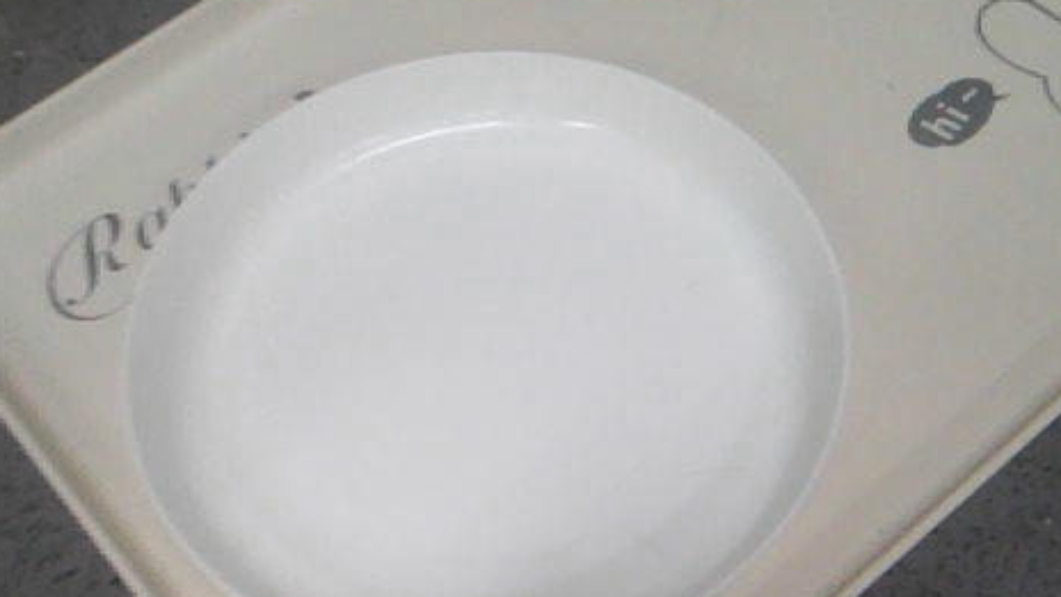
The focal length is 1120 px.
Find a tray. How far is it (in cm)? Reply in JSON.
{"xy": [1016, 234], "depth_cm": 31.3}
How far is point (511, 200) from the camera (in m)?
0.33
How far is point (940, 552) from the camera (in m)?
0.28
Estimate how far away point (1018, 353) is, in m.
0.30
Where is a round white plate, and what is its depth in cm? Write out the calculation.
Location: (485, 337)
Edge pixels: (129, 362), (844, 362)
Apparent span = 844 - 129 = 715 px
Real span ≈ 18.3 cm
Distance = focal length × real span / apparent span = 1120 × 18.3 / 715 = 28.7 cm
